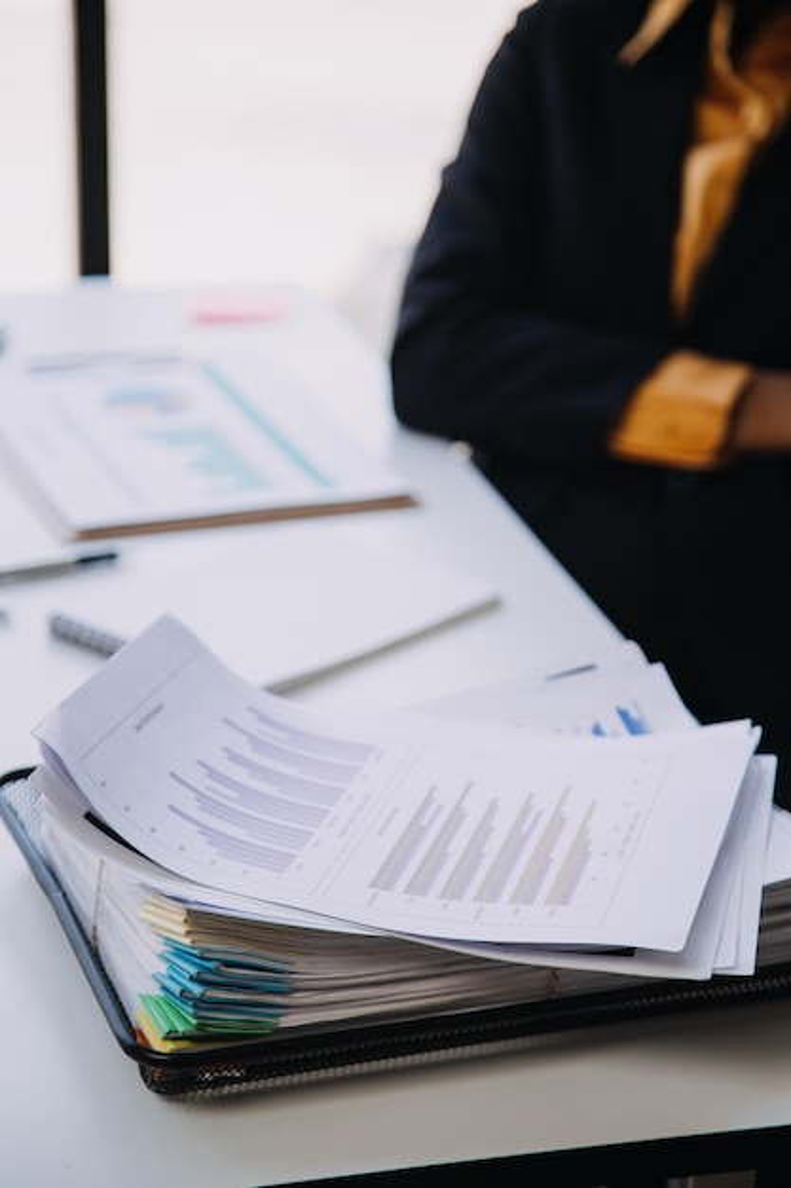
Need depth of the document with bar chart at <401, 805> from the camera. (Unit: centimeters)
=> I'd say 105.8 cm.
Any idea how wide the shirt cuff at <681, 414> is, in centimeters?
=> That'd be about 7.0 cm.
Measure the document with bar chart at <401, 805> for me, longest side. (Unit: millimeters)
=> It comes to about 279 mm.
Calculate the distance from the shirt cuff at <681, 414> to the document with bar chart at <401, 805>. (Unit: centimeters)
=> 54.9 cm or so.
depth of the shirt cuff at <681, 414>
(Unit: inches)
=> 60.7 in from the camera.
